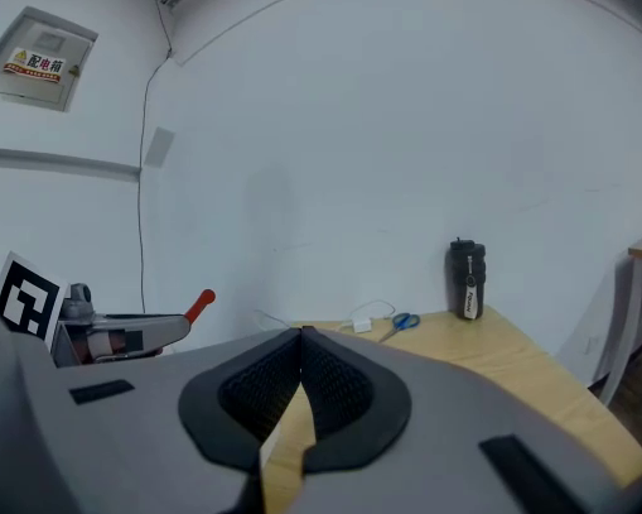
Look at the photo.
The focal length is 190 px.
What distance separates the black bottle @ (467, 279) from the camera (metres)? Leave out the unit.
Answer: 0.395
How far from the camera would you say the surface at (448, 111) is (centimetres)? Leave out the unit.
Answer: 39.3
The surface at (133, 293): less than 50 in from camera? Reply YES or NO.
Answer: YES.
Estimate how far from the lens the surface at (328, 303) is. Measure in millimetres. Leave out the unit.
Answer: 579
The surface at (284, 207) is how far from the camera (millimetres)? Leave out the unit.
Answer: 565
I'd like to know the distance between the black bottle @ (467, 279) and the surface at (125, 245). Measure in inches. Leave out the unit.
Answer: 46.3
